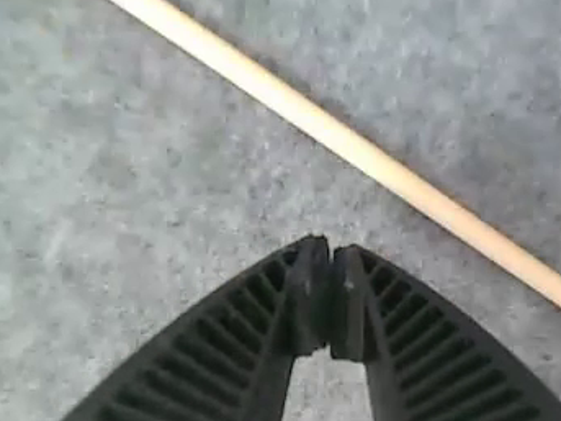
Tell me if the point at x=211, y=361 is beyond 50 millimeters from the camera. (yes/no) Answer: Yes
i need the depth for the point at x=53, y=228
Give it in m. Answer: About 0.155 meters.
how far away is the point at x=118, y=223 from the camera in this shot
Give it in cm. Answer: About 15.5 centimeters from the camera.
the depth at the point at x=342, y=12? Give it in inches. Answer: The camera is 5.6 inches from the point at x=342, y=12.
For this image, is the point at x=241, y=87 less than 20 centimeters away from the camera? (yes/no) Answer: Yes
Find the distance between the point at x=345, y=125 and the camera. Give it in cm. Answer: It's about 14.8 centimeters away.
